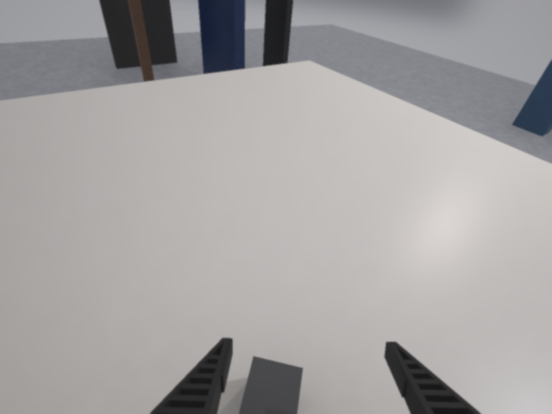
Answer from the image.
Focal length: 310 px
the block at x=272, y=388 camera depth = 18.1 cm.
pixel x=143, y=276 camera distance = 27.2 cm.
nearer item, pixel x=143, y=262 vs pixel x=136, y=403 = Pixel x=136, y=403.
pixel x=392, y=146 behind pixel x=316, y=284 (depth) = 21.7 cm.
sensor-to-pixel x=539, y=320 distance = 26.7 cm.
